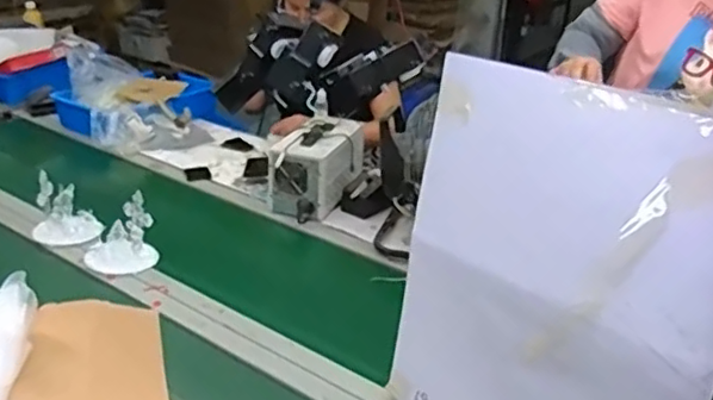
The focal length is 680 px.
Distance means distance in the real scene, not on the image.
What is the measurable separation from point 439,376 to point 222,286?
64.4cm

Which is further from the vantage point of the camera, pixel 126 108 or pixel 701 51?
pixel 126 108

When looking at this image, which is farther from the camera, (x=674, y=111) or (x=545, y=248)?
(x=545, y=248)

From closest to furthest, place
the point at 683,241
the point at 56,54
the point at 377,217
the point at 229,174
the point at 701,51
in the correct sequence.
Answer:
the point at 683,241, the point at 701,51, the point at 377,217, the point at 229,174, the point at 56,54

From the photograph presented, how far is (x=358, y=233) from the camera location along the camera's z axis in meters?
1.430

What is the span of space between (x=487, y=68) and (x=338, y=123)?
2.767ft

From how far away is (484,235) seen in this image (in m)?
0.797

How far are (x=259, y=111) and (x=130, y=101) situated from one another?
367 mm

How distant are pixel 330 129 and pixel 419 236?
770mm

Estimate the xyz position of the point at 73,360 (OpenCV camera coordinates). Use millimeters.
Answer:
(-229, 129, 549)

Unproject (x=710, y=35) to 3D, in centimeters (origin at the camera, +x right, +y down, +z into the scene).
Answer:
(65.0, -30.4, 125.0)

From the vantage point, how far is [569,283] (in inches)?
28.55

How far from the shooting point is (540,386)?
2.605 feet

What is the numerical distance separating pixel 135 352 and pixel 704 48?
115.0 cm

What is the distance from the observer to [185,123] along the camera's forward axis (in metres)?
1.835

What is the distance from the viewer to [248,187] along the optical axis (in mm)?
1604

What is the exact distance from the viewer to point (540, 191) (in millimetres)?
748

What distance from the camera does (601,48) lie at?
138.6 cm

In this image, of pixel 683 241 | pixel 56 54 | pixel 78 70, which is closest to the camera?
pixel 683 241

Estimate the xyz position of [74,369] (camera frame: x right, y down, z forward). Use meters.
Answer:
(-0.222, 0.134, 0.536)

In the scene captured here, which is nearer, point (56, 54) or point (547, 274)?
point (547, 274)

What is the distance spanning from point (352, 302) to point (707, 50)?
808 millimetres

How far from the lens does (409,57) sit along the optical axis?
2.730ft
